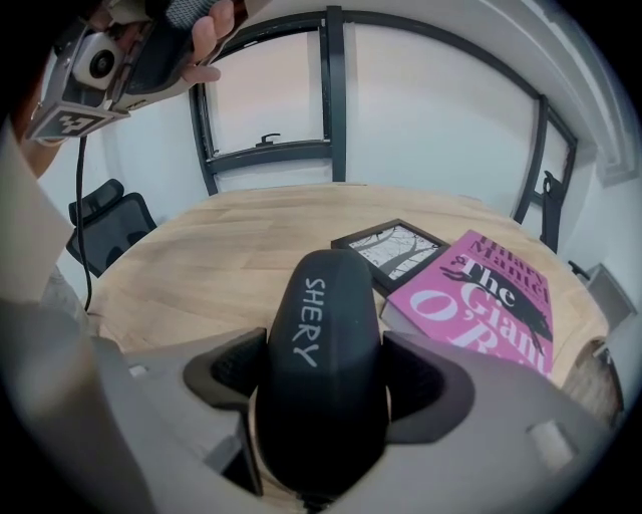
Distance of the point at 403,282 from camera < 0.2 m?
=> yep
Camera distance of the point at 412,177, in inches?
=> Somewhere near 32.8 in.
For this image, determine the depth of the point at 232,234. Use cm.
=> The point at 232,234 sits about 27.1 cm away.
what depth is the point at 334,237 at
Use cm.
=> Looks like 24.2 cm.
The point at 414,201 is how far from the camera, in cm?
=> Maybe 40.3 cm.
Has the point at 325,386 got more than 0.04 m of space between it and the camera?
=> yep
